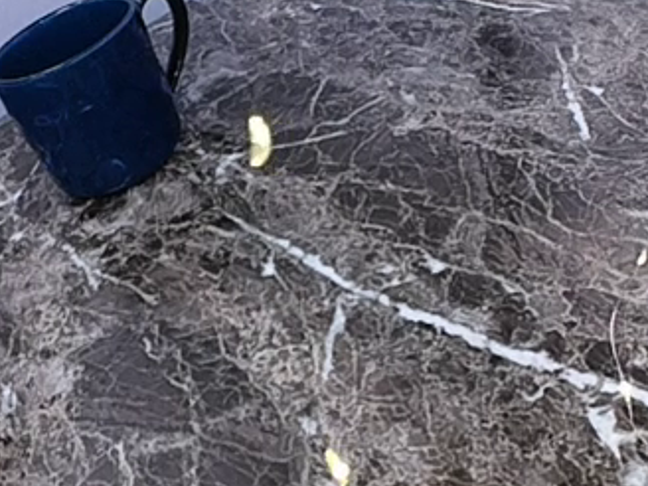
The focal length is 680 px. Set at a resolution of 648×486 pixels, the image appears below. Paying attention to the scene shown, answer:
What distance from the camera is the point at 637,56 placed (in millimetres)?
335

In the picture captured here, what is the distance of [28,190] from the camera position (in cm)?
38.8

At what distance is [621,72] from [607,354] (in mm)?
178

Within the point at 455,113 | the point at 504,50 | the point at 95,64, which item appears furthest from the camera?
the point at 504,50

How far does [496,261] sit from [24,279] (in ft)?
0.764

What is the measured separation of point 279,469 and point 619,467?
112 millimetres

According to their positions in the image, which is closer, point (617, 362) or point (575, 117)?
point (617, 362)

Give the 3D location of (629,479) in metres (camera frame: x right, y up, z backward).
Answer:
(0.095, -0.073, -0.187)

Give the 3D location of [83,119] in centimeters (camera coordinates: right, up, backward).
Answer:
(-11.9, 6.1, -31.7)

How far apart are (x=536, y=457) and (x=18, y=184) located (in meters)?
0.340

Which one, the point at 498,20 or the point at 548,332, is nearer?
the point at 548,332

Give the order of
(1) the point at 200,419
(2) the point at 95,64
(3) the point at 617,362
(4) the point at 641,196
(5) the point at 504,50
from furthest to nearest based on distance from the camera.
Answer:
(5) the point at 504,50 → (2) the point at 95,64 → (4) the point at 641,196 → (1) the point at 200,419 → (3) the point at 617,362

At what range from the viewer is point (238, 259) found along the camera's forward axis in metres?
0.298

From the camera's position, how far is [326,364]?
248 mm

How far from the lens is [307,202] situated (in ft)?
1.030

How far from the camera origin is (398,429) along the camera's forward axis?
0.222 meters

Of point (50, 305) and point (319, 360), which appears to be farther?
point (50, 305)

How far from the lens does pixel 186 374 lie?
0.853ft

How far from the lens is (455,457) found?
0.685ft

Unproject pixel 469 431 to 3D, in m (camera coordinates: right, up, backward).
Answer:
(0.048, -0.062, -0.214)

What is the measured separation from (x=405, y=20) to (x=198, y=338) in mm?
254

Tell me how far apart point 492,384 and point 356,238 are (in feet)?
0.309

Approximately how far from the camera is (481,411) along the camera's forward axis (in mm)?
218
